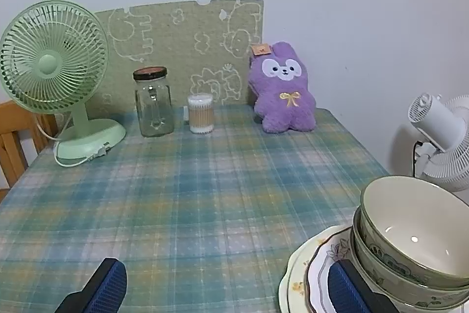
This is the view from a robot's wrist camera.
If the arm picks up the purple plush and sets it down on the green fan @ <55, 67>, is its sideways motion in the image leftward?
yes

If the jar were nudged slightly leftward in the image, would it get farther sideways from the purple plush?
yes

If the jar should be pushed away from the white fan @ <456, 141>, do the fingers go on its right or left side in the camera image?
right

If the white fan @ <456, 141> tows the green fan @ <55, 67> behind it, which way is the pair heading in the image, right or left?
right

